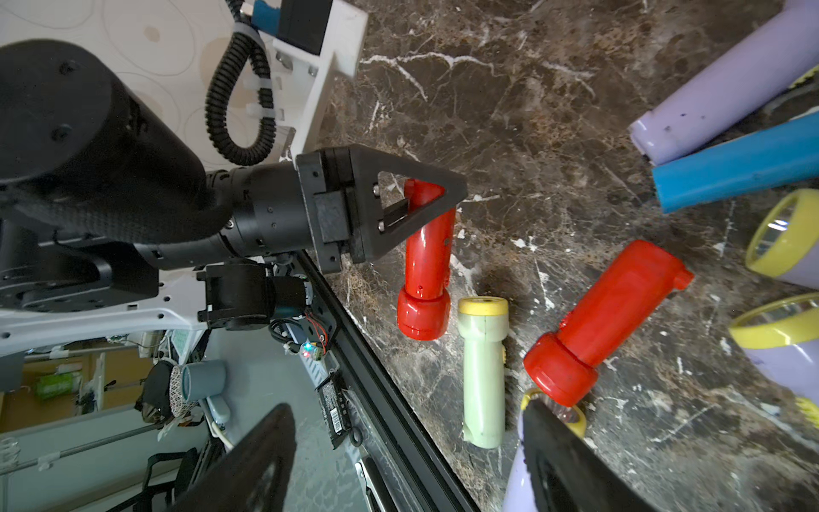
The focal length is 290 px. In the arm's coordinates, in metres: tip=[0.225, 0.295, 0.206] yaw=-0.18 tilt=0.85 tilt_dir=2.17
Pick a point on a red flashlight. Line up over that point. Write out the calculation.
Red flashlight: at (644, 274)
Going straight down, the gripper lands at: (539, 343)
Error right in the image: about 0.065 m
Error up in the image: about 0.049 m
Image right, in the arm's axes = (cos(yaw), sin(yaw)) = (cos(-0.18), sin(-0.18)) = (0.984, -0.179)
Image up, in the arm's axes = (-sin(yaw), cos(yaw)) = (0.179, 0.984)
Move = error right * image right + error up * image up = 0.065 * (0.984, -0.179) + 0.049 * (0.179, 0.984) = (0.073, 0.037) m
Goal = tip + move = (0.225, 0.295) + (0.073, 0.037) = (0.298, 0.332) m
Distance to move = sqrt(0.073^2 + 0.037^2) = 0.082 m
Lined up before moving (within 0.02 m)? 0.082 >= 0.02, so no
